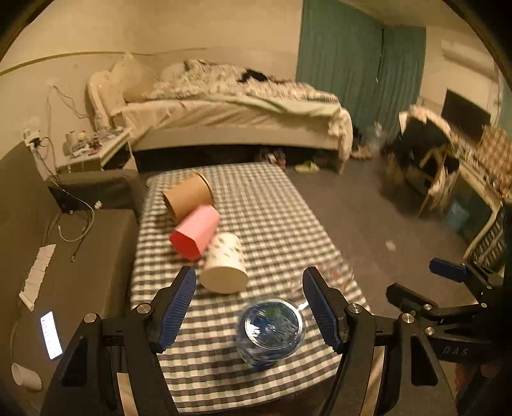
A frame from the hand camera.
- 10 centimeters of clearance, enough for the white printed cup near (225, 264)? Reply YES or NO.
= YES.
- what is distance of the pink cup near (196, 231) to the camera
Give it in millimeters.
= 315
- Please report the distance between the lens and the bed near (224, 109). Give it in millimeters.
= 1221
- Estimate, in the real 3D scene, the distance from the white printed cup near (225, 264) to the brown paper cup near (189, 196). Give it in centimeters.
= 17.1
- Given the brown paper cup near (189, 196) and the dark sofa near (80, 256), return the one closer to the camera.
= brown paper cup
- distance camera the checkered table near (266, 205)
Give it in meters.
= 0.464
